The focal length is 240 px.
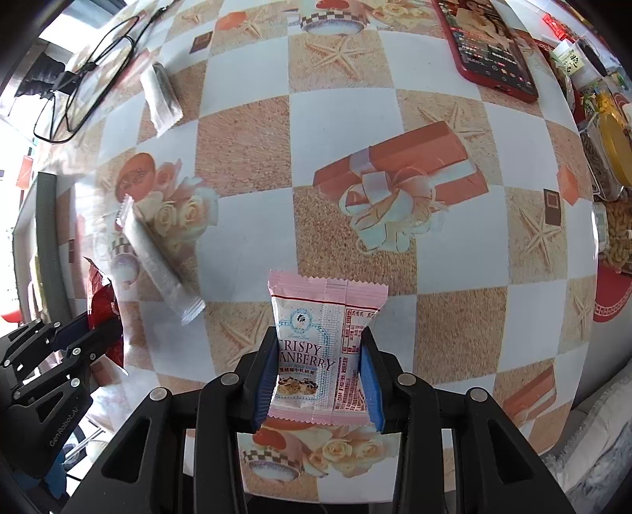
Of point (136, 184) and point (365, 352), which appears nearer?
point (365, 352)

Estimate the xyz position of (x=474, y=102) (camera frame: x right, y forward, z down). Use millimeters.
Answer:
(122, 125, -128)

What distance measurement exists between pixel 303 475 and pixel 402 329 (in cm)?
16.9

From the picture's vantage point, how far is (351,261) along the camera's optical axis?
0.152 metres

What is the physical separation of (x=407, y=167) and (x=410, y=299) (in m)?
0.086

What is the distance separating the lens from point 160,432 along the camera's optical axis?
46 mm

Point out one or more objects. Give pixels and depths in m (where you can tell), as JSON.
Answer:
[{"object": "pink Crispy Cranberry packet", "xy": [322, 328], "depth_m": 0.104}, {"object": "red phone", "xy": [490, 48]}]

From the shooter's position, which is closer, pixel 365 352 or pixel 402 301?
pixel 365 352

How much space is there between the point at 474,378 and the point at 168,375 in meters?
0.258

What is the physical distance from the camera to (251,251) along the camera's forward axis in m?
0.159

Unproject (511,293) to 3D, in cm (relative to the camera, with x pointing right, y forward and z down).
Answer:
(14.3, 13.6, 1.8)

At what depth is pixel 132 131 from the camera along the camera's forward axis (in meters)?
0.166

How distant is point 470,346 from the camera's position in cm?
14.6

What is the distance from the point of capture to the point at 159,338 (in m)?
0.172

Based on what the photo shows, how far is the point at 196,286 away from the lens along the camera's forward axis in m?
0.166

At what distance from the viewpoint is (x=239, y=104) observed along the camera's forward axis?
15.1 centimetres

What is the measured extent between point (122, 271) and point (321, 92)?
22.1 cm

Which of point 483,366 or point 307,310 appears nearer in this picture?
point 307,310
